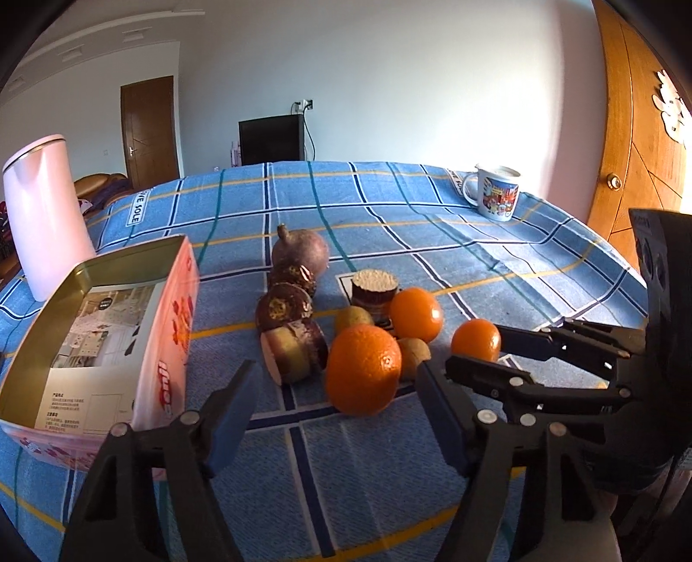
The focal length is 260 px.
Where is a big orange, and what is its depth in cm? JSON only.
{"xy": [363, 363], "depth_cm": 11.6}
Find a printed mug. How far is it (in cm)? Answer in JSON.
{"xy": [498, 182], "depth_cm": 38.1}
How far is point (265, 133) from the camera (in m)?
1.594
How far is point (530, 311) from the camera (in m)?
0.204
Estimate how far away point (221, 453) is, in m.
0.065
